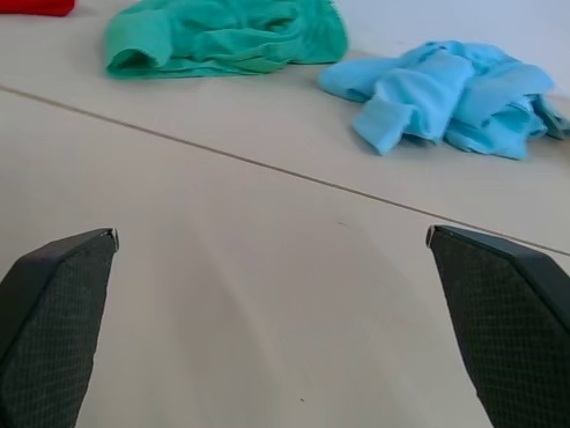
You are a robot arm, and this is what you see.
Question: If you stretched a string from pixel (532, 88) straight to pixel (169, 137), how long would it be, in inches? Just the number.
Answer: 11.5

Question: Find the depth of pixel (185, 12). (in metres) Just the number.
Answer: 0.417

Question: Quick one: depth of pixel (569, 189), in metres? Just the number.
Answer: 0.352

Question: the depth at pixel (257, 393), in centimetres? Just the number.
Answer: 15.3

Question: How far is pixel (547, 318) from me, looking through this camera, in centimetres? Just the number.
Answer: 6.7

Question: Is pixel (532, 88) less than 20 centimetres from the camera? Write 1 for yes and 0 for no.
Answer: 0

